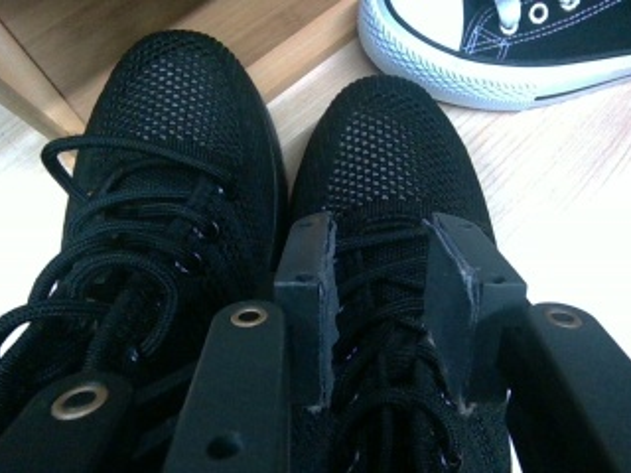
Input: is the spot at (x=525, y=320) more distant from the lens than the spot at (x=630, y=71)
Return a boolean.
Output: false
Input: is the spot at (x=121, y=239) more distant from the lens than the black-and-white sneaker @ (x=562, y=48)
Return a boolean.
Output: false
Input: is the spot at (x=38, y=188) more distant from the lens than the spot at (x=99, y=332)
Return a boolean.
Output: true
